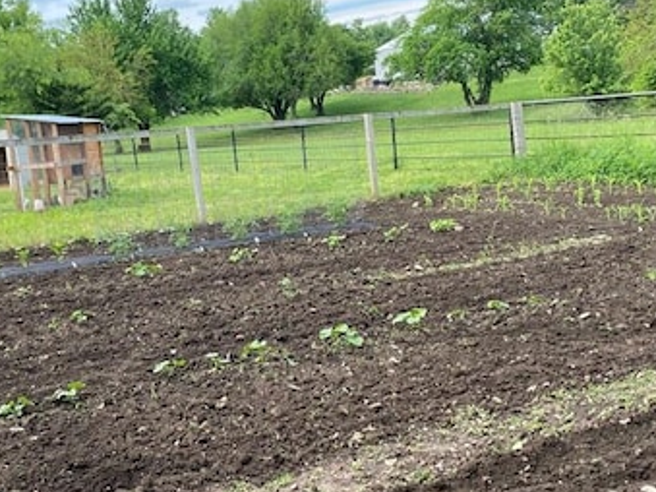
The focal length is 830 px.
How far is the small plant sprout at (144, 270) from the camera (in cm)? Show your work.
Edges: (125, 269), (163, 269)
Actual size ≈ 34.0 cm
Size in the image = 163 − 125 = 38 px
Depth = focal length × actual size ÷ size in the image = 830 × 34.0 ÷ 38 = 742.6 cm
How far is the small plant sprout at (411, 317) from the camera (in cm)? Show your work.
Edges: (392, 324), (428, 312)
Actual size ≈ 22.5 cm
Size in the image = √((428 − 392)² + (324 − 312)²) = 38 px
Depth = focal length × actual size ÷ size in the image = 830 × 22.5 ÷ 38 = 491.4 cm
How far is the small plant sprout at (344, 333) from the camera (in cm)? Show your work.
Edges: (318, 335), (364, 339)
Actual size ≈ 27.1 cm
Size in the image = √((364 − 318)² + (339 − 335)²) = 46 px
Depth = focal length × actual size ÷ size in the image = 830 × 27.1 ÷ 46 = 489.0 cm
